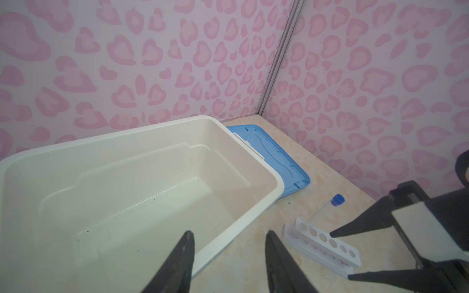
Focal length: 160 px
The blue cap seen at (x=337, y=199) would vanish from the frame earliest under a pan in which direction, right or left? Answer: left
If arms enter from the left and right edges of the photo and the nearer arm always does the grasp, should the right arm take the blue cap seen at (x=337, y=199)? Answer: yes
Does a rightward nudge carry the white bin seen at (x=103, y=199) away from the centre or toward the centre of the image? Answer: toward the centre
